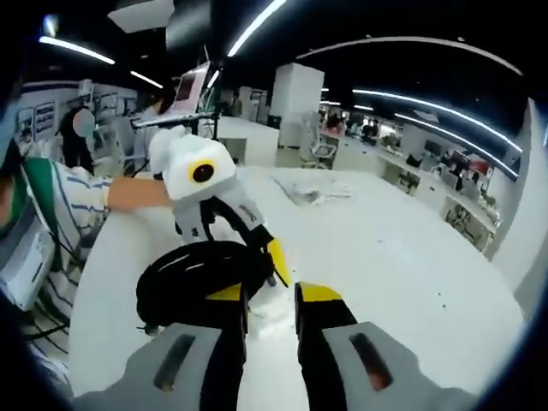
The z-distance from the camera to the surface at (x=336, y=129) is 364.1cm.
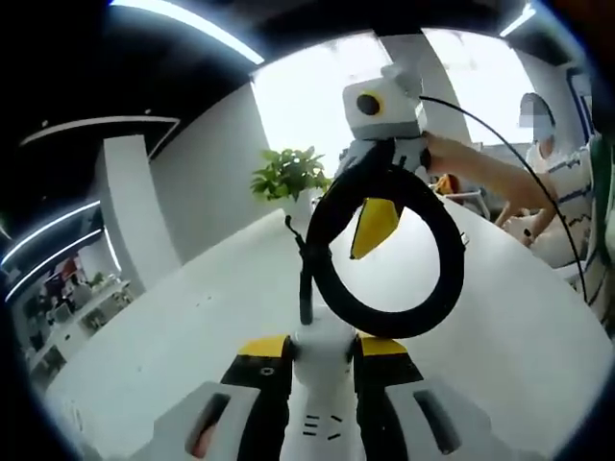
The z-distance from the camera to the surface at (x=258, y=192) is 97.8cm.
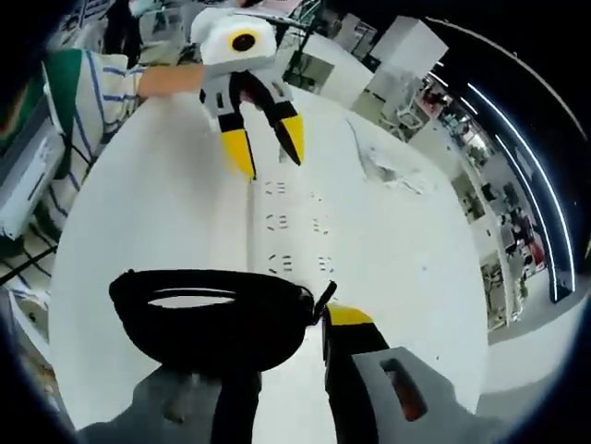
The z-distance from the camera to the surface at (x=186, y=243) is 18.4cm.
